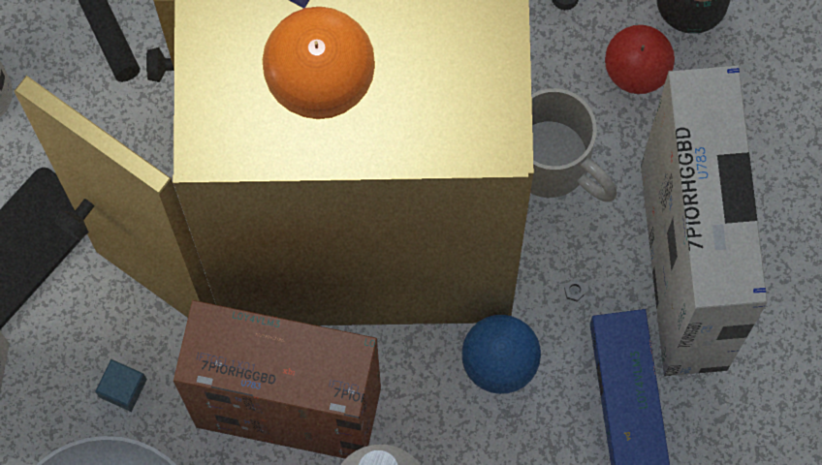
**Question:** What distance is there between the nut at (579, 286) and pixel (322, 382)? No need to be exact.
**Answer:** About 0.3 m

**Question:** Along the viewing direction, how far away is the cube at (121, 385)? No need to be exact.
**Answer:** About 2.3 m

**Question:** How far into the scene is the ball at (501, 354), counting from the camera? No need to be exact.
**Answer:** About 2.2 m

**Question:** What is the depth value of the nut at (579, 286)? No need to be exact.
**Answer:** About 2.3 m

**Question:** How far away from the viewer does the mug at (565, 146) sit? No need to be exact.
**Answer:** About 2.3 m

